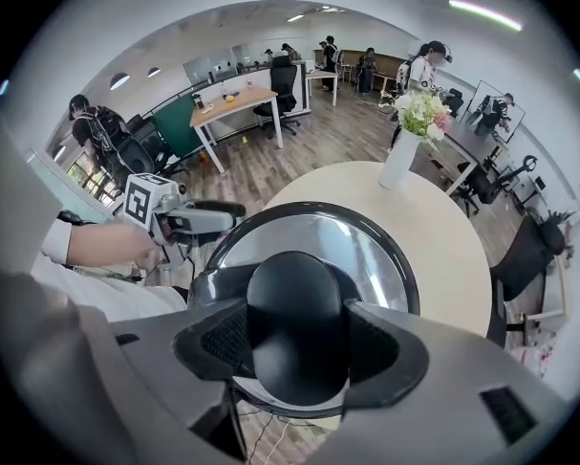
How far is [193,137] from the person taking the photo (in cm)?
179.6

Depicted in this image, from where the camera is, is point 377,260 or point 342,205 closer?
point 377,260

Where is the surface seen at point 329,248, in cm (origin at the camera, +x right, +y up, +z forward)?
(3.8, -1.5, 13.6)

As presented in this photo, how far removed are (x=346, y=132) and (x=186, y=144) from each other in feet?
8.61

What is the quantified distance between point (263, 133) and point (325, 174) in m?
2.37

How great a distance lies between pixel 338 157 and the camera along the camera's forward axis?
5.686ft

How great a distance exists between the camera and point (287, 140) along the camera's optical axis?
6.746 ft

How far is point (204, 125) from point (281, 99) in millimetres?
1365

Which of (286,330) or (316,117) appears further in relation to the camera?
(316,117)

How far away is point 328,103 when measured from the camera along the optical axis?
8.934 ft

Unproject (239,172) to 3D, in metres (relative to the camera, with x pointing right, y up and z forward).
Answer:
(-0.691, 0.804, 1.817)

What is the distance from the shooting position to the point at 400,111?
276 millimetres

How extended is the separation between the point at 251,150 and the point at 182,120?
3.881 feet

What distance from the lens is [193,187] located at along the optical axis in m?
1.82

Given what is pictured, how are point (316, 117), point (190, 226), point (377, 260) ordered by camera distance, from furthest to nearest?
point (316, 117) → point (190, 226) → point (377, 260)

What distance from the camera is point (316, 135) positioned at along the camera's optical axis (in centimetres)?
204.0

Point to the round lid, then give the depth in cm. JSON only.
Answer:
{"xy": [373, 259], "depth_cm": 12.9}

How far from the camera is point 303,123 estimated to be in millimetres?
2284
